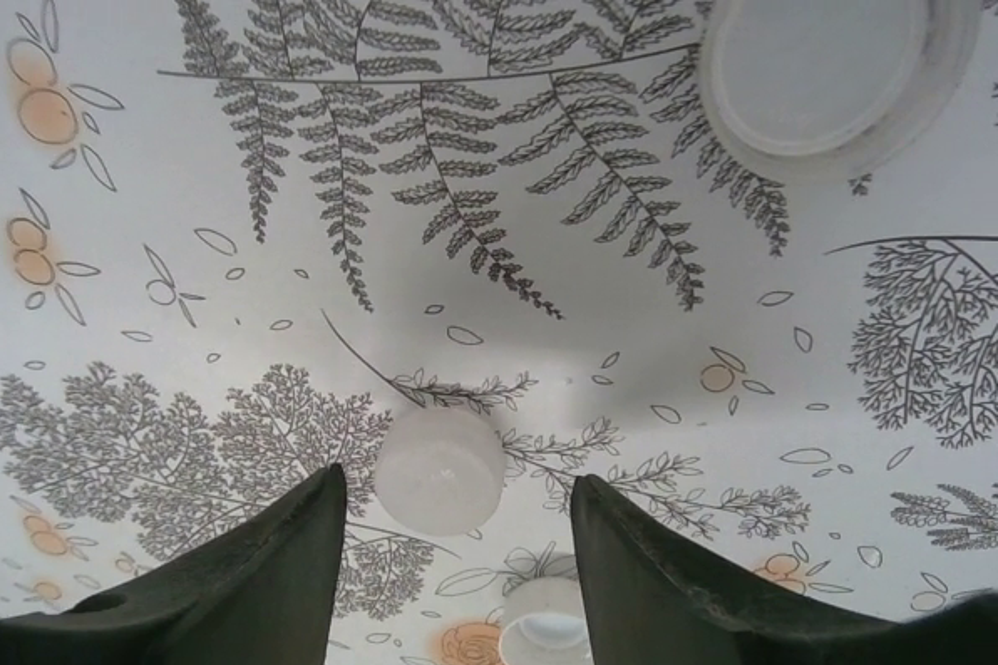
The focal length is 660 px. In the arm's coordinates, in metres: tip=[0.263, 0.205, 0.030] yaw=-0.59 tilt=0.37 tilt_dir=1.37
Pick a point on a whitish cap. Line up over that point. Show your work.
Whitish cap: at (441, 471)
Spot straight below the gripper: (462, 467)
Gap right in the image ~ -0.005 m
Gap up in the image ~ -0.001 m
Image right, in the arm's axes = (cos(yaw), sin(yaw)) = (cos(-0.59), sin(-0.59)) = (0.831, -0.556)
Image up, in the arm's axes = (-sin(yaw), cos(yaw)) = (0.556, 0.831)
Move = gap right * image right + gap up * image up = -0.005 * (0.831, -0.556) + (-0.001) * (0.556, 0.831) = (-0.005, 0.002) m
Target = tip + move = (0.263, 0.205) + (-0.005, 0.002) = (0.258, 0.207) m
Distance to move = sqrt((-0.005)**2 + 0.002**2) = 0.005 m
Lined up to begin with (within 0.02 m)? 0.005 < 0.02, so yes
